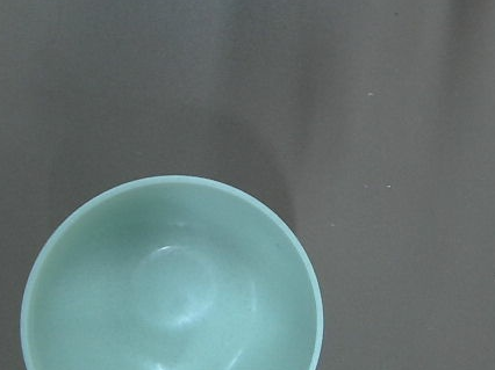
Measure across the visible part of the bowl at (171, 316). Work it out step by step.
Physical span ~ 13.5 cm
Opposite edges: (21, 321), (322, 321)
Span in the image = 322 - 21 = 301 px
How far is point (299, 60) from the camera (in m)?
0.296
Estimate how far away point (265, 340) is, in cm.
27.5
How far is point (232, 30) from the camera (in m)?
0.293
